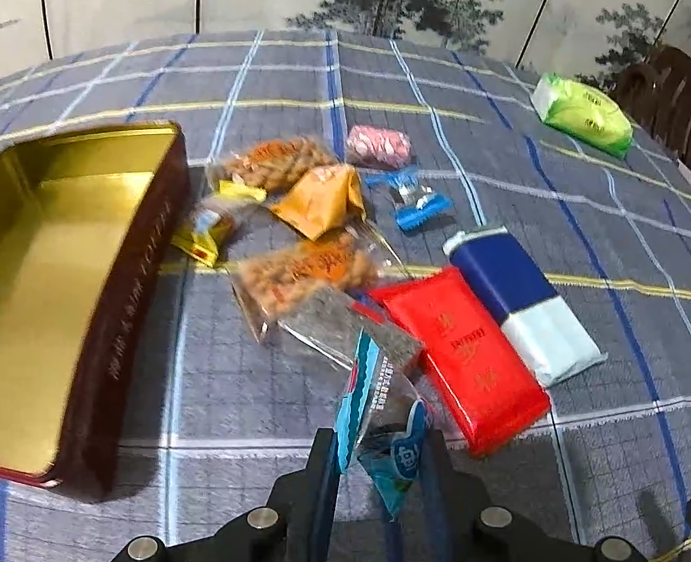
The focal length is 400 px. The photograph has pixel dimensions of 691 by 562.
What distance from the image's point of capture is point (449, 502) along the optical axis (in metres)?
0.078

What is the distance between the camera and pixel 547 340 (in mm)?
215

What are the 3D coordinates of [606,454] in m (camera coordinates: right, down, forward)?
(0.157, 0.100, 0.187)

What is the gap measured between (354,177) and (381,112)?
0.182 metres

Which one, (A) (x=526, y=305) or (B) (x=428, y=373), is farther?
(A) (x=526, y=305)

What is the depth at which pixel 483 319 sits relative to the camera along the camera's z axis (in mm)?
221

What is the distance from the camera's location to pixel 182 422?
0.176 metres

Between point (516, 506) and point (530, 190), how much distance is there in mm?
279

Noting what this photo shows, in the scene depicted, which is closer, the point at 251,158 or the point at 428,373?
the point at 428,373

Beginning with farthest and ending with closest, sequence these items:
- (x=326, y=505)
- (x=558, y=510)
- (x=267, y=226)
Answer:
1. (x=267, y=226)
2. (x=558, y=510)
3. (x=326, y=505)

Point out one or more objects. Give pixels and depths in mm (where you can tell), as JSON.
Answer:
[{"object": "blue-and-white packet", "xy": [521, 302], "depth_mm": 231}, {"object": "orange pouch", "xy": [321, 199], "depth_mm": 238}, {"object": "round table", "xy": [676, 261], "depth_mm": 329}, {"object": "pink sweet", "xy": [377, 147], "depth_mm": 303}, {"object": "green pack", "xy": [582, 115], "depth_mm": 427}, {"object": "open gold-lined tin", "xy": [25, 314]}]

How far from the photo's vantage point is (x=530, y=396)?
19.5 cm

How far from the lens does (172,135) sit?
238mm

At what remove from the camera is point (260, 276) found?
214 mm

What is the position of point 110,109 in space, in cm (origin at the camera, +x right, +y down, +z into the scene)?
(-25.7, -19.5, 35.7)

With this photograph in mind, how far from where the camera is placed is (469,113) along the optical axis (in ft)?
1.395

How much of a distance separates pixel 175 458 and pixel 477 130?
0.406 metres

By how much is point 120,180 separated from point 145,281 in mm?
126
